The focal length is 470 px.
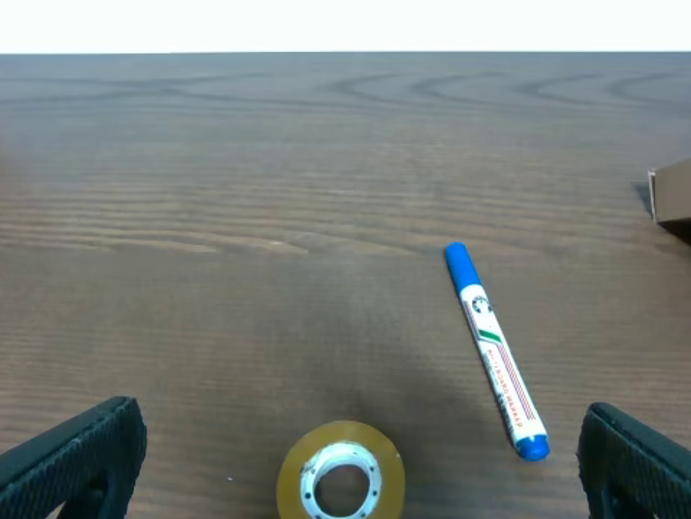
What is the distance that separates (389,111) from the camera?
1.508 feet

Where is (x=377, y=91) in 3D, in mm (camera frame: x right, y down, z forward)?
(34, -176, 489)

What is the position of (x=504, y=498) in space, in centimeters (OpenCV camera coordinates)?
(7.3, 10.9, 21.1)

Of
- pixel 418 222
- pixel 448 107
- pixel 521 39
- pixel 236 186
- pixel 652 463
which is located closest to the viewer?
pixel 652 463

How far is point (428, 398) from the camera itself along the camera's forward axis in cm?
24.7

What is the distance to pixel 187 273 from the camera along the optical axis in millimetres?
318

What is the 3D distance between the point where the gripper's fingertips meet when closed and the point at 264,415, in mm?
163

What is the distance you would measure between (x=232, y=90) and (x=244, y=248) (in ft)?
0.815

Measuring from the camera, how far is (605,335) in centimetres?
27.0

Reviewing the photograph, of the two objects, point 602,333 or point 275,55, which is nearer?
point 602,333

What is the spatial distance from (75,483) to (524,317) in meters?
0.255

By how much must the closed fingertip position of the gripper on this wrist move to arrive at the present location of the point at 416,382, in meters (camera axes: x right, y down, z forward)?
(0.037, 0.033, 0.159)

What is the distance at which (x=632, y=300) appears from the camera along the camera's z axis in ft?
0.941

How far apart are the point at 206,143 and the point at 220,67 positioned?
164mm

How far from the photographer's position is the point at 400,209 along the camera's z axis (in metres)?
0.356

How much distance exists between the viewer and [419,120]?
0.447 m

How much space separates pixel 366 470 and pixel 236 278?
0.510 feet

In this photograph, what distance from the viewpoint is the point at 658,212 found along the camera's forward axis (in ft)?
1.103

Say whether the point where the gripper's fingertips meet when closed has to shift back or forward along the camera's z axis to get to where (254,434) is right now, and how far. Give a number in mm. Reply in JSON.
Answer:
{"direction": "forward", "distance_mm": 143}

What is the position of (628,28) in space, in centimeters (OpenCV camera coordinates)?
(33.0, -26.9, 53.1)

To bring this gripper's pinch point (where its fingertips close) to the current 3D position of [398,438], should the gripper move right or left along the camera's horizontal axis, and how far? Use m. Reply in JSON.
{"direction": "right", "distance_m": 0.025}

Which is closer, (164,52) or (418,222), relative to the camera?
(418,222)

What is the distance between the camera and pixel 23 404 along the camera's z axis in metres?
0.255

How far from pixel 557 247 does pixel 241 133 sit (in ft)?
0.968

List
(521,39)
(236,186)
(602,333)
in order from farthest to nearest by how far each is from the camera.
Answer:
(521,39) > (236,186) > (602,333)

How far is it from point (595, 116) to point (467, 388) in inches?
13.07

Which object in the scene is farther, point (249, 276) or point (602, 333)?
point (249, 276)
